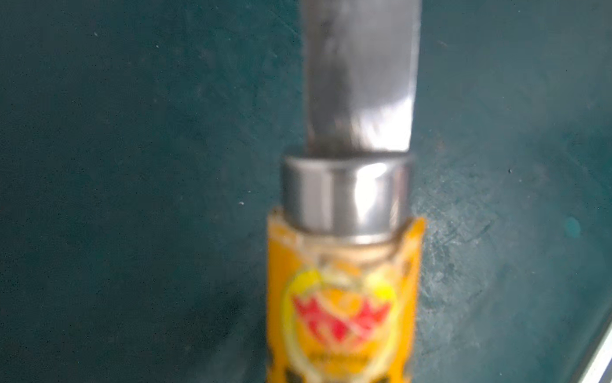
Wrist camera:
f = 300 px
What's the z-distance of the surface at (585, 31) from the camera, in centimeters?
17
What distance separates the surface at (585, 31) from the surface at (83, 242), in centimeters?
29
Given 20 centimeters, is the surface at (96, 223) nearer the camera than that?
yep
